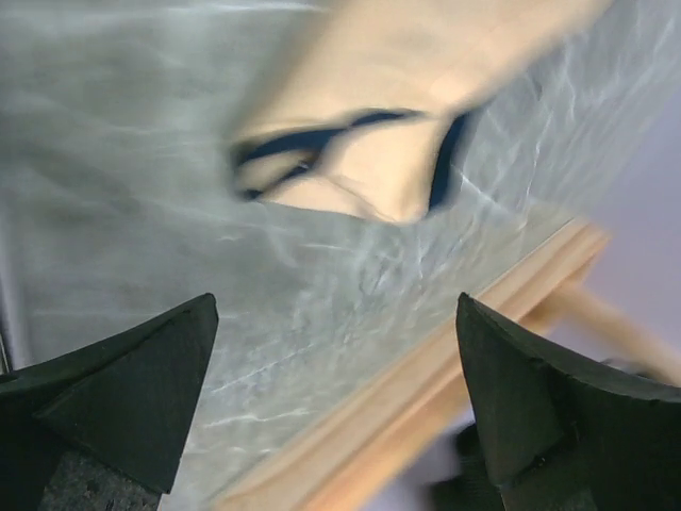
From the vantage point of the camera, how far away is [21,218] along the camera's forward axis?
129 mm

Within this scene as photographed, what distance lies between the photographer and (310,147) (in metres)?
0.189

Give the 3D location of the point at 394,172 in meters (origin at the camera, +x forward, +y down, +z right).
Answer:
(0.240, -0.046, 0.026)

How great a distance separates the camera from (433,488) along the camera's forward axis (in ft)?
1.973

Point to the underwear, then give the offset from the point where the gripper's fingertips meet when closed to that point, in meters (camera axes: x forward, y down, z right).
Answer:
[415, 64], offset (0.053, -0.110, 0.038)

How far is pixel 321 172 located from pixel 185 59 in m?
0.084

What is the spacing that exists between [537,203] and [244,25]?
0.382m

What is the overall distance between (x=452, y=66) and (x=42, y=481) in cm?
22.9

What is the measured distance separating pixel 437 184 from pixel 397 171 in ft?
0.160

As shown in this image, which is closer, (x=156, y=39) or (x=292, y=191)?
(x=156, y=39)

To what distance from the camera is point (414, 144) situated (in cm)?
23.7

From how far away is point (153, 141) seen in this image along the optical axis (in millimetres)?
142

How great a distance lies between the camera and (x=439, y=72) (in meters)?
0.217

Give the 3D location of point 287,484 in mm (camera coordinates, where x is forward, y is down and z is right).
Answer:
(352, 197, -52)

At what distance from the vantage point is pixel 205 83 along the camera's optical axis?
0.142 m

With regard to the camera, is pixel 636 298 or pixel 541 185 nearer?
pixel 541 185

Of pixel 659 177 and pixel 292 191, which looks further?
pixel 659 177

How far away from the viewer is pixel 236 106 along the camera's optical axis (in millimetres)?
155
